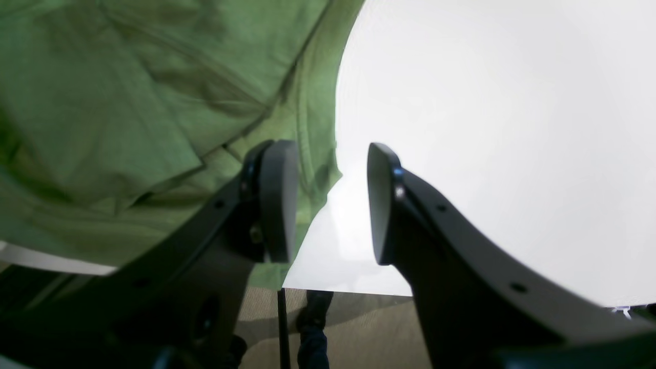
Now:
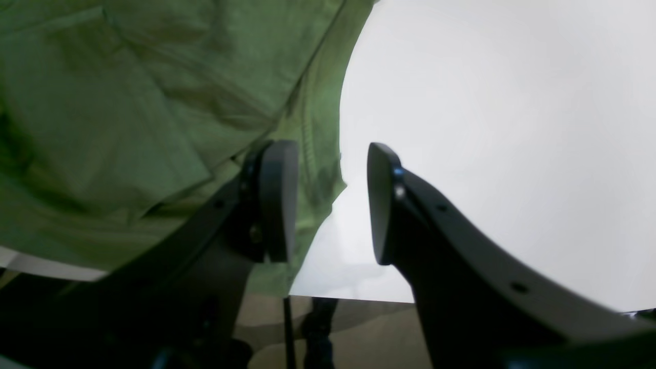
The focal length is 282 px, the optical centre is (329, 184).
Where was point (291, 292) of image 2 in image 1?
[285, 284]
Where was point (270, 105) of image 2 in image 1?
[263, 90]
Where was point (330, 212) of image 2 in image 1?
[325, 203]
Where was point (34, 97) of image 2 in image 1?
[15, 80]
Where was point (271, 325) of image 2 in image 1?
[266, 319]
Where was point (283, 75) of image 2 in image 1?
[276, 59]
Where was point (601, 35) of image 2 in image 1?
[605, 23]
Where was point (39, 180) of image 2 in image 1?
[22, 167]
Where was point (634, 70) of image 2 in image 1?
[637, 60]
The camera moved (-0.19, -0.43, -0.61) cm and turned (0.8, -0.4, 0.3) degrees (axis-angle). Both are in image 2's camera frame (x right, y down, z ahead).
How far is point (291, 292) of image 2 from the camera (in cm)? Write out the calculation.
In image 1: (285, 284)
Lens distortion: small
With the camera's turn undone = (285, 284) rotated by (-0.8, 0.4, -0.3) degrees = (287, 289)
Disparity in x = 287 − 291 = -4 px, too small to triangulate
Depth ≈ 23.4 cm
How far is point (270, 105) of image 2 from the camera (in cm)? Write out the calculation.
In image 1: (263, 90)
Lens distortion: small
With the camera's turn undone = (263, 90) rotated by (-0.8, 0.4, -0.3) degrees = (265, 95)
Disparity in y = 95 − 105 = -10 px
Pixels from centre = 95 − 184 = -89 px
Depth = (focal length × move down − pixels from centre × move ahead) / disparity = (282 × (-0.43) − (-89) × (-0.61)) / (-10) = (-121.26 − 54.29) / (-10) = -175.55 / (-10) = 17.6 cm
